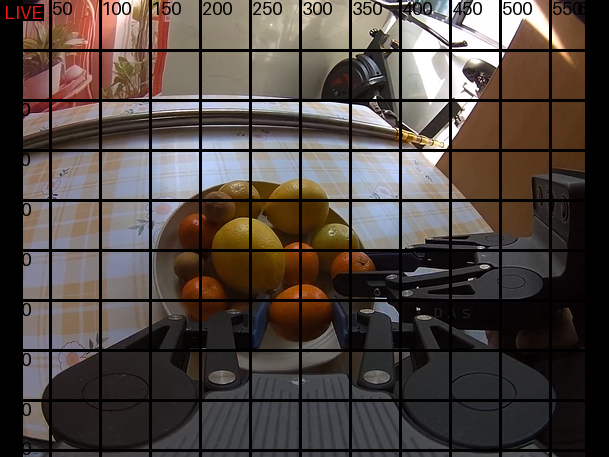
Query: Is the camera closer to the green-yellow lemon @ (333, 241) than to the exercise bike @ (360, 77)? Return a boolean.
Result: true
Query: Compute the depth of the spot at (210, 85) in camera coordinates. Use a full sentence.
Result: Measured from the camera, the spot at (210, 85) is 123.0 cm away.
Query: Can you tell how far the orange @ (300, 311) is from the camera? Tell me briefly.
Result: The orange @ (300, 311) sits 12.8 cm from the camera.
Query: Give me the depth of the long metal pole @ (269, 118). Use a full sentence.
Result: From the viewpoint of this photo, the long metal pole @ (269, 118) is 40.5 cm away.
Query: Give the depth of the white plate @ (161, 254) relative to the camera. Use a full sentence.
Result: Relative to the camera, the white plate @ (161, 254) sits at a depth of 19.1 cm.
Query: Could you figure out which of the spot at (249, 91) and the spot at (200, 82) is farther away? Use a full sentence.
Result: Comparing the spot at (200, 82) and the spot at (249, 91), the more distant object is the spot at (249, 91).
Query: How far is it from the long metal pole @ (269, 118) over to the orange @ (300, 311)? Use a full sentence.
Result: The direct distance between the long metal pole @ (269, 118) and the orange @ (300, 311) works out to 36.8 cm.
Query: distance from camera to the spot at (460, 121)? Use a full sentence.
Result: The spot at (460, 121) has a depth from the camera of 74.7 cm.
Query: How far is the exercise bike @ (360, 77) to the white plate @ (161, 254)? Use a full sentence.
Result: The distance separating the exercise bike @ (360, 77) and the white plate @ (161, 254) is roughly 131.5 cm.
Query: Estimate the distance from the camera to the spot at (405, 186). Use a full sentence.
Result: In this image, the depth of the spot at (405, 186) is roughly 42.7 cm.
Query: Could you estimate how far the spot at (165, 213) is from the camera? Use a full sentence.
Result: The spot at (165, 213) appears at a camera distance of 24.9 cm.
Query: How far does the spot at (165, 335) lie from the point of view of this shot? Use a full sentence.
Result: The spot at (165, 335) has a depth from the camera of 7.6 cm.
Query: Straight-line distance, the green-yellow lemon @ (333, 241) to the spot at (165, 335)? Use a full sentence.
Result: The 3D distance between the green-yellow lemon @ (333, 241) and the spot at (165, 335) comes to 17.7 cm.
